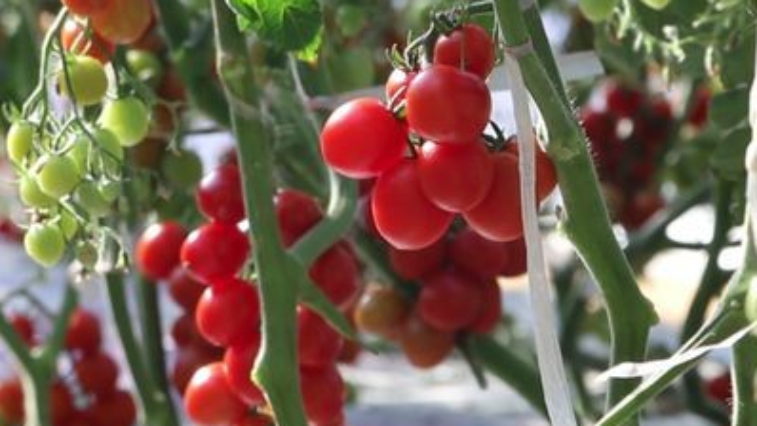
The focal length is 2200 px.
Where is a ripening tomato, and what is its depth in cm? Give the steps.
Pixel: (362, 139)
Endpoints: (322, 143), (407, 134)
Span in pixels = √((407 - 322)² + (143 - 134)²) = 85 px
Actual span ≈ 2.9 cm
Distance = focal length × actual span / span in pixels = 2200 × 2.9 / 85 = 75.1 cm
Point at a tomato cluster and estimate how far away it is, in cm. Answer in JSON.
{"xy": [238, 318], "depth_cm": 86.6}
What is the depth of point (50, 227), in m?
0.761
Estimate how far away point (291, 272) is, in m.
0.835
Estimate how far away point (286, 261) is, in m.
0.835
